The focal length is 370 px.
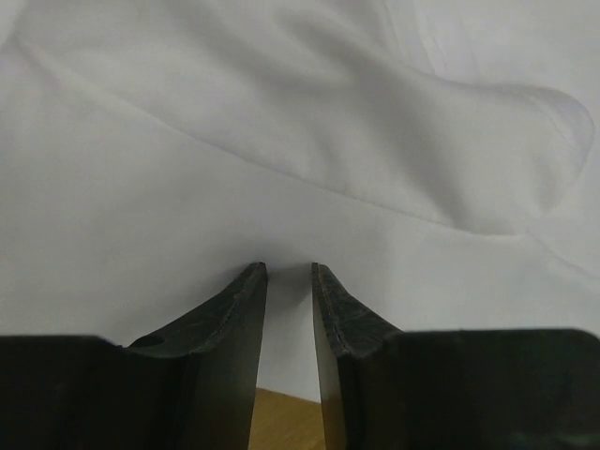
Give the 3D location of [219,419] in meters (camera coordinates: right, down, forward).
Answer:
(-0.016, 0.038, 0.073)

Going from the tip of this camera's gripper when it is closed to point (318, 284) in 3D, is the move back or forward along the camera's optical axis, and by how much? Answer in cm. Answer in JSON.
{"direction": "back", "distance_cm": 3.4}

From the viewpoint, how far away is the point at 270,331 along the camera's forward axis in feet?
0.536

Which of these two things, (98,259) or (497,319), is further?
(497,319)

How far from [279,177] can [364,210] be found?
0.124 ft

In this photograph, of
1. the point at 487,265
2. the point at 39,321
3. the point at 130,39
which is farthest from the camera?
the point at 487,265

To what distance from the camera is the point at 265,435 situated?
0.592 feet

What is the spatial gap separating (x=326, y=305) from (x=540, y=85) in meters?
0.141

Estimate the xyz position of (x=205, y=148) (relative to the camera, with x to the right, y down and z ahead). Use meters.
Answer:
(-0.036, -0.030, 0.136)

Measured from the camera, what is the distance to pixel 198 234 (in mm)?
144

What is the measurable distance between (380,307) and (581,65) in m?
0.138

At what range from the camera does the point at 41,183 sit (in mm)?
128

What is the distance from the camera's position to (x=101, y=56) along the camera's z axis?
0.397 ft

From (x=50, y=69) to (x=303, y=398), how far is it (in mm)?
170

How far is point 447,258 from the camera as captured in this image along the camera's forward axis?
0.559 feet

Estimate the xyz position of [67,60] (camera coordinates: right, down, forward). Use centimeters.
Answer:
(-7.7, -5.6, 11.9)

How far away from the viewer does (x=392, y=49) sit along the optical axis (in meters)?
0.139

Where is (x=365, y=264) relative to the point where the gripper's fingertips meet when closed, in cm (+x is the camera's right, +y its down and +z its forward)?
(3.3, -0.1, 1.0)

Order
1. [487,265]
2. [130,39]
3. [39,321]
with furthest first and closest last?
[487,265] → [39,321] → [130,39]

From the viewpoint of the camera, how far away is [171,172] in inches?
5.35

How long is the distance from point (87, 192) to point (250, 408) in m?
0.095

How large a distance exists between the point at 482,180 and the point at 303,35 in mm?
93

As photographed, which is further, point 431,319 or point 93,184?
point 431,319

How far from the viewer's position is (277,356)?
6.63 inches

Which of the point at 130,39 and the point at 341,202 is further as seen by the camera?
the point at 341,202

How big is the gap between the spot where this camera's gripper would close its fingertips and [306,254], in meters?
0.011

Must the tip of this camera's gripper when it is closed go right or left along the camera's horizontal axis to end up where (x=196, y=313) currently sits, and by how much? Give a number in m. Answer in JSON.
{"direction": "left", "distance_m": 0.021}
